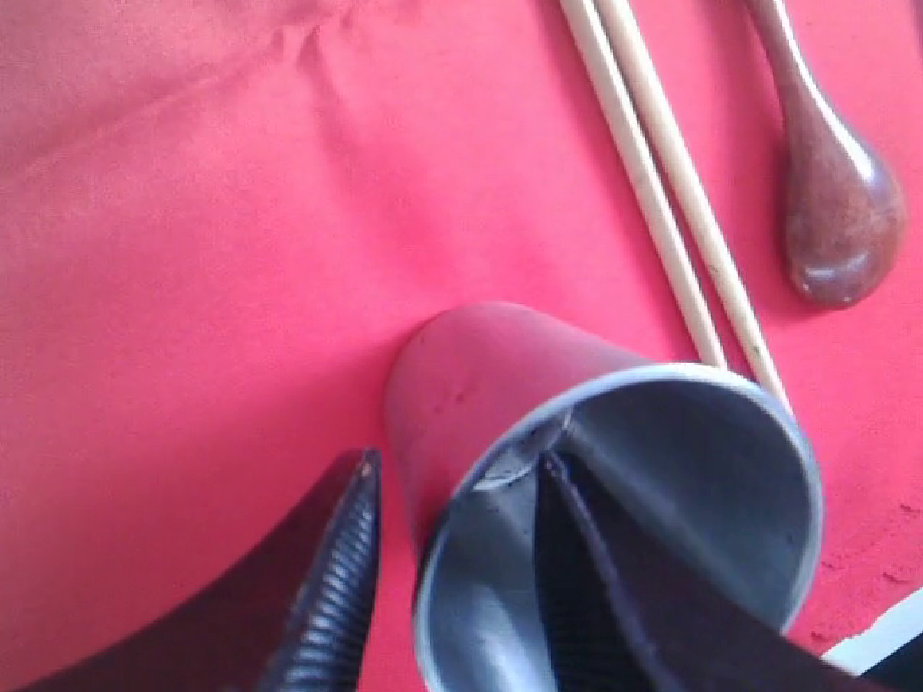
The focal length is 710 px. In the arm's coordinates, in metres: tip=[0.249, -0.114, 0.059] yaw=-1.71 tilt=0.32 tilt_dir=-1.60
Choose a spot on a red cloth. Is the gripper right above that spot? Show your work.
Red cloth: at (251, 188)
Spot straight below the gripper: (414, 411)
Error right in the image ≈ -0.028 m
Error up in the image ≈ 0.043 m
Image right, in the arm's axes = (cos(yaw), sin(yaw)) = (cos(-1.71), sin(-1.71)) = (-0.139, -0.990)
Image up, in the arm's axes = (-sin(yaw), cos(yaw)) = (0.990, -0.139)
Move = error right × image right + error up × image up = -0.028 × (-0.139, -0.990) + 0.043 × (0.990, -0.139) = (0.046, 0.022) m
Target = tip + move = (0.249, -0.114) + (0.046, 0.022) = (0.295, -0.092) m
Distance to move = √(0.046² + 0.022²) = 0.051 m
Lined up (within 0.02 m)? 0.051 ≥ 0.02, so no
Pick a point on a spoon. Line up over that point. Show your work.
Spoon: at (847, 215)
Spot straight below the gripper: (414, 411)
Error right in the image ≈ 0.134 m
Error up in the image ≈ 0.030 m
Image right, in the arm's axes = (cos(yaw), sin(yaw)) = (cos(-1.71), sin(-1.71)) = (-0.139, -0.990)
Image up, in the arm's axes = (-sin(yaw), cos(yaw)) = (0.990, -0.139)
Move = error right × image right + error up × image up = 0.134 × (-0.139, -0.990) + 0.030 × (0.990, -0.139) = (0.011, -0.137) m
Target = tip + move = (0.249, -0.114) + (0.011, -0.137) = (0.260, -0.251) m
Distance to move = √(0.011² + (-0.137)²) = 0.137 m
Lined up before the move (within 0.02 m)? 0.137 ≥ 0.02, so no
